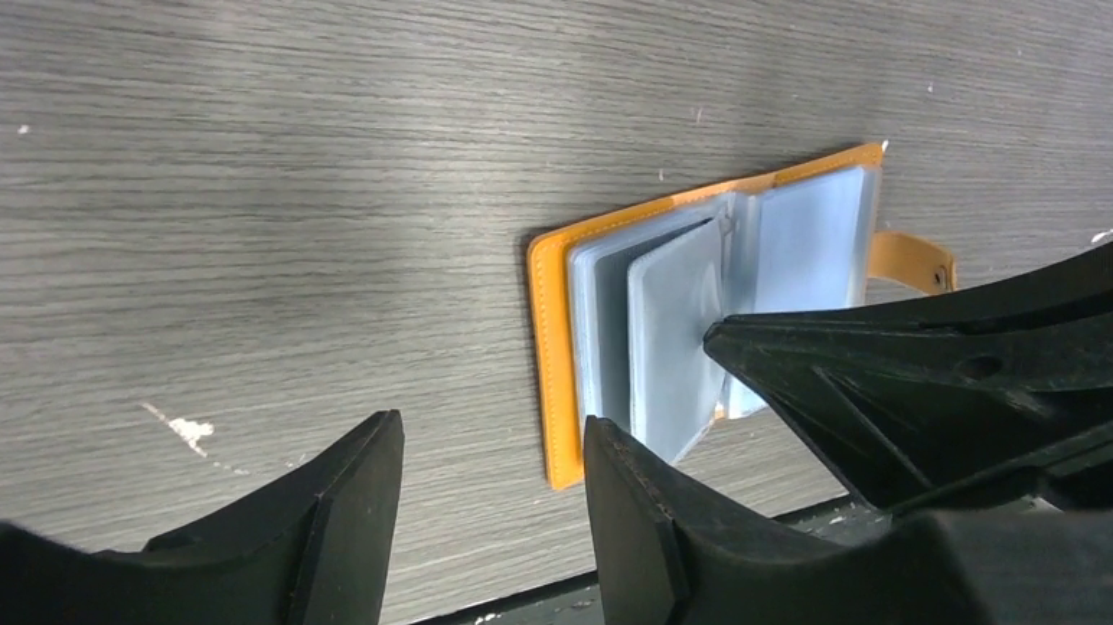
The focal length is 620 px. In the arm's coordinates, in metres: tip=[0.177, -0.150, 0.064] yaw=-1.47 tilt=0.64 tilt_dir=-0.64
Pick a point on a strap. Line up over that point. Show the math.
Strap: pixel (911, 262)
Going straight down, the gripper lands at: (411, 342)
Gap right in the image ≈ 0.205 m
Gap up in the image ≈ 0.007 m
Image right, in the arm's axes = (cos(yaw), sin(yaw)) = (cos(-1.47), sin(-1.47)) = (0.101, -0.995)
Image up, in the arm's axes = (-sin(yaw), cos(yaw)) = (0.995, 0.101)
Move = gap right × image right + gap up × image up = 0.205 × (0.101, -0.995) + 0.007 × (0.995, 0.101) = (0.028, -0.203) m
Goal = tip + move = (0.177, -0.150) + (0.028, -0.203) = (0.205, -0.353) m
Length of the move = √(0.028² + (-0.203)²) = 0.205 m
Lined up already (within 0.02 m)? 0.205 ≥ 0.02, so no
